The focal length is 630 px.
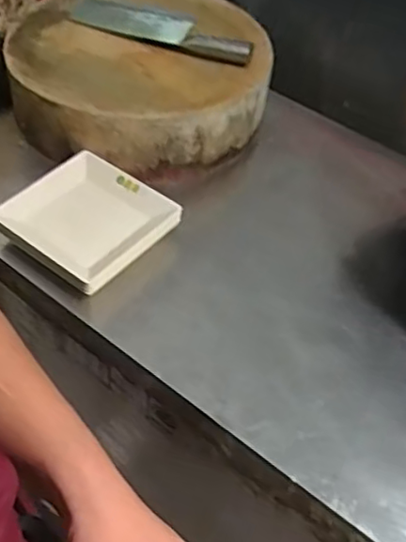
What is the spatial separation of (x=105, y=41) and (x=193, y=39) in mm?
154

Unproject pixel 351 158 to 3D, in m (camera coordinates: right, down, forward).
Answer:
(0.251, -0.189, 1.099)

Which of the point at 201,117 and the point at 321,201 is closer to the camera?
the point at 201,117

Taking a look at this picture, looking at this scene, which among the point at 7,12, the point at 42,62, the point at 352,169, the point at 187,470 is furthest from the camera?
the point at 7,12

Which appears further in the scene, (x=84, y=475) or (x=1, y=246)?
(x=1, y=246)

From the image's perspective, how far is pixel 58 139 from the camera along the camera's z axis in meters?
0.954

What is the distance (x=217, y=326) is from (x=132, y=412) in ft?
0.657

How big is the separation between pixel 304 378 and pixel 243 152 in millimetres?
411

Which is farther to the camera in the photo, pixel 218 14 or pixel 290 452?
pixel 218 14

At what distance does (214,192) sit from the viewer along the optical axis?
0.982 meters

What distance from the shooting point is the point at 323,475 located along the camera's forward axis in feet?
2.209

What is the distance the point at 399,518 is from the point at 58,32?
921mm

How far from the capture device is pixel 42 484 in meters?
0.408

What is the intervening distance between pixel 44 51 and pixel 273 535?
79.7cm

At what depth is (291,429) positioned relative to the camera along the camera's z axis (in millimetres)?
702

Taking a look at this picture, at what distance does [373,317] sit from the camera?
83.8 centimetres

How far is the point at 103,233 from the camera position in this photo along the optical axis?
34.44 inches

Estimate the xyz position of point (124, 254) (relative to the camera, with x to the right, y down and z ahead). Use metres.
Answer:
(-0.107, -0.022, 0.850)

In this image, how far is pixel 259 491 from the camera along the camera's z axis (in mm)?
762

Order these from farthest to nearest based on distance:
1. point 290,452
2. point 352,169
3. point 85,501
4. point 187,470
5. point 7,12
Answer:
point 7,12
point 352,169
point 187,470
point 290,452
point 85,501

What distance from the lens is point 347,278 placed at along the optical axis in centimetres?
88.7

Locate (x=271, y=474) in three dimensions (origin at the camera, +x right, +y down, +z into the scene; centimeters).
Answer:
(7.6, 22.7, 68.6)

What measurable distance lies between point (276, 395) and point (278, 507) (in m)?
0.149
